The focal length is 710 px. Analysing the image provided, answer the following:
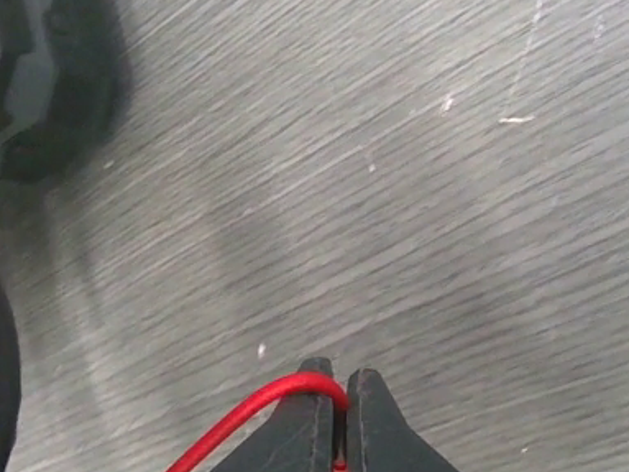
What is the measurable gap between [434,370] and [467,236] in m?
0.04

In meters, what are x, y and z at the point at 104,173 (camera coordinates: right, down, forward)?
(-0.072, -0.021, 0.253)

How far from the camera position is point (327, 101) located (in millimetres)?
203

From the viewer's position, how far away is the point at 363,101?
19.6cm

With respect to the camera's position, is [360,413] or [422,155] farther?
[422,155]

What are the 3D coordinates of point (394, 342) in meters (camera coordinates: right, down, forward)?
(0.021, 0.028, 0.184)

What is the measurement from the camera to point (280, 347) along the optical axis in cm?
20.4

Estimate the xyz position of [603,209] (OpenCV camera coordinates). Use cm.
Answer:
(6.5, -0.6, 15.8)

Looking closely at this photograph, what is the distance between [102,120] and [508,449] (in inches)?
6.62

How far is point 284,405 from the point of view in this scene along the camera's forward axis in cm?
11.5

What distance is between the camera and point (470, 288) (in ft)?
0.57

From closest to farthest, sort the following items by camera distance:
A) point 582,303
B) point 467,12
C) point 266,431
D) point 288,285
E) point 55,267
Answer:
point 266,431
point 582,303
point 467,12
point 288,285
point 55,267

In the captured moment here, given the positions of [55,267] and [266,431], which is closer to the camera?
[266,431]

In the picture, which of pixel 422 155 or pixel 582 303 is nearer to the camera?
pixel 582 303

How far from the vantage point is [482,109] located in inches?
6.96

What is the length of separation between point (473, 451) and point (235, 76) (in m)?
0.13

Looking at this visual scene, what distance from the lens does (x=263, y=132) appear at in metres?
0.21

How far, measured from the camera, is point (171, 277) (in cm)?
23.1

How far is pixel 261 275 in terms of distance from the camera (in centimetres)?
21.0

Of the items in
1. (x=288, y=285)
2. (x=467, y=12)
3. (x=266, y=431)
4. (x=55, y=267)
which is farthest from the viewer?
(x=55, y=267)

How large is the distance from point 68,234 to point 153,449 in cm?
8.5

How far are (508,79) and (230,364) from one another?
113 mm

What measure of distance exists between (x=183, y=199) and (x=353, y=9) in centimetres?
7.9
